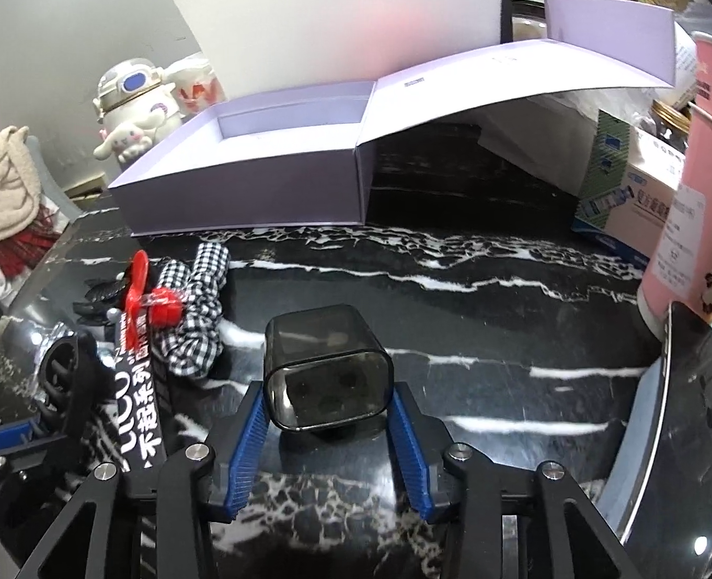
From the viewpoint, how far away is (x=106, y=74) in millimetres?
221

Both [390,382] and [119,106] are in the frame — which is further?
[119,106]

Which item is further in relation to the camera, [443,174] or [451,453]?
[443,174]

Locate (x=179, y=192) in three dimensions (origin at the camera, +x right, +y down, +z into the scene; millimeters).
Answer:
(-133, -76, 212)

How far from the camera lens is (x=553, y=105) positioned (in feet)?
0.642

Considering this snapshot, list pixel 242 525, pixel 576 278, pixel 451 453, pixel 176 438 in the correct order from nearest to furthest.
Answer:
pixel 451 453 → pixel 242 525 → pixel 176 438 → pixel 576 278

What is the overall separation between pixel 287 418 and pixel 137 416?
3.03 inches

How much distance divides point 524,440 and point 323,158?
185 millimetres

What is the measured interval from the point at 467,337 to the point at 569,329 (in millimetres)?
63

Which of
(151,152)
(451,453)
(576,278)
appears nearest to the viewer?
(451,453)

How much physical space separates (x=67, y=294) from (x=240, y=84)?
316 millimetres

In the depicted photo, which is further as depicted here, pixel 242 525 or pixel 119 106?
pixel 119 106

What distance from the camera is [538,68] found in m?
0.159

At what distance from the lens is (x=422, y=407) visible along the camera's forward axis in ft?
0.432

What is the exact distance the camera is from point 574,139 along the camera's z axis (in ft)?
0.673

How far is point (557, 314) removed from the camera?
0.157m

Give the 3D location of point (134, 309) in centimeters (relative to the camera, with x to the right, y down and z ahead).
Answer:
(-10.3, 0.8, 12.4)

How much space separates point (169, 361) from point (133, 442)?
0.148 ft

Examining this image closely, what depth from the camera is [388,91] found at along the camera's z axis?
0.244 metres

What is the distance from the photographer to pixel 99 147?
24.9 centimetres

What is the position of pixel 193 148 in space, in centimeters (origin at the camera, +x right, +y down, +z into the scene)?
(-19.3, -17.4, 32.8)

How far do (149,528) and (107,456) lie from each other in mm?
49

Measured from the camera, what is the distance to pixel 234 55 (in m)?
0.287
